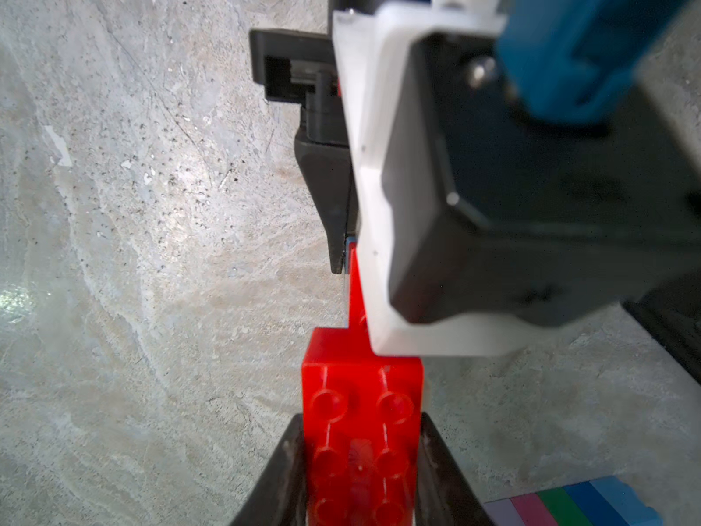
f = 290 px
(1) Tell me how far into the scene the point at (x=164, y=244) sits, measured from the camera. [mm]
Solution: 176
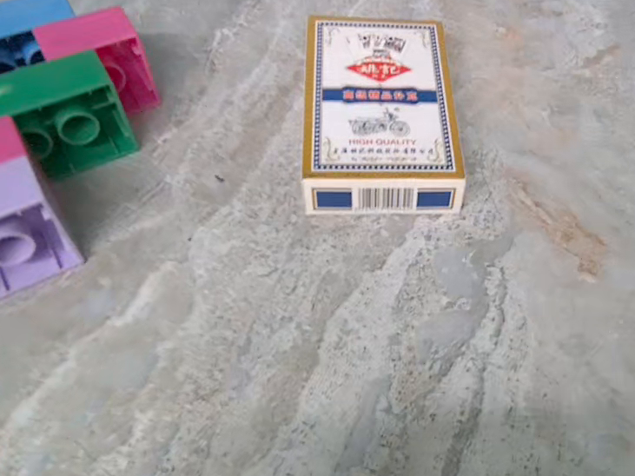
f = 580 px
(2) Tell me how far into the scene the point at (x=26, y=106) sits, measured from the camera. [mm]
Solution: 215
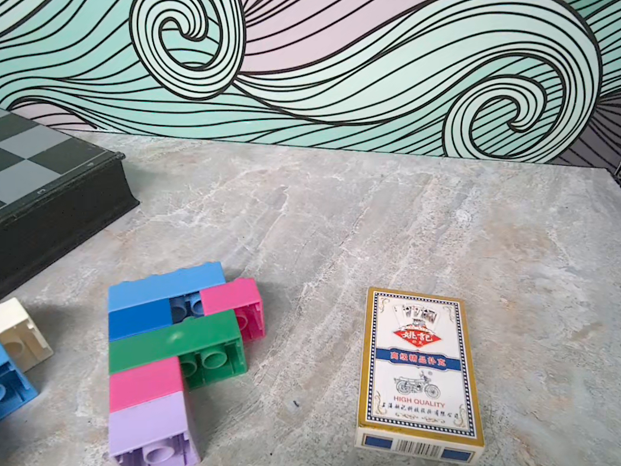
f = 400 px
(3) Tell me how far into the scene the point at (x=550, y=389) sits, measured from the camera. [mm]
Solution: 220
